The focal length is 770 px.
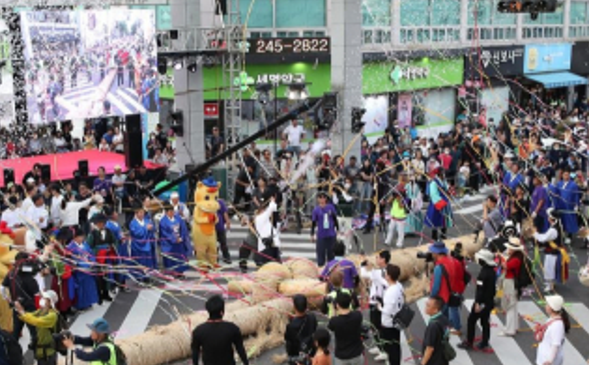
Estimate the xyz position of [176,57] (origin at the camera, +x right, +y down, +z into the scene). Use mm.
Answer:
(-2825, -2985, 18293)

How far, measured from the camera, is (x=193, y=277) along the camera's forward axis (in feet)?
46.4

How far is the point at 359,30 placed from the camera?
19.2 meters

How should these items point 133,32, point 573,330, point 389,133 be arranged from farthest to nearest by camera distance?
point 389,133
point 133,32
point 573,330

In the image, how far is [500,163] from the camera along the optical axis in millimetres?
21205

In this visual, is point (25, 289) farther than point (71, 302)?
No

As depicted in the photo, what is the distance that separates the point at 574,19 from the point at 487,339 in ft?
117

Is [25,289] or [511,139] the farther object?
[511,139]

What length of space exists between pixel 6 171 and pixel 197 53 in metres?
5.83

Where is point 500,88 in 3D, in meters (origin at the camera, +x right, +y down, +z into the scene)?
(9.76, -4.45, 37.62)

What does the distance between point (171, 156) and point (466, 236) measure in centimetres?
937

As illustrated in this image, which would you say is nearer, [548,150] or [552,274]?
[552,274]

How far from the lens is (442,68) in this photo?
3377cm

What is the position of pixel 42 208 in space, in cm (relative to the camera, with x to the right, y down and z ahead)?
(-473, 49, 1412)

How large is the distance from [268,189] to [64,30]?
7.12 metres

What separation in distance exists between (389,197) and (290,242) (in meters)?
2.46

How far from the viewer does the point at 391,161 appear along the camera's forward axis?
20115mm

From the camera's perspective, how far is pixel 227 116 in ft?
66.8

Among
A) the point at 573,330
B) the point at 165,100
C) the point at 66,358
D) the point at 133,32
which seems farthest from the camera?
the point at 165,100

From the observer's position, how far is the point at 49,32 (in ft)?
59.8

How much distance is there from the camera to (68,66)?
18751 millimetres

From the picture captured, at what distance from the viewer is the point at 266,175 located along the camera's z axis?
19739 mm

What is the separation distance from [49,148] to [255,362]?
1508cm
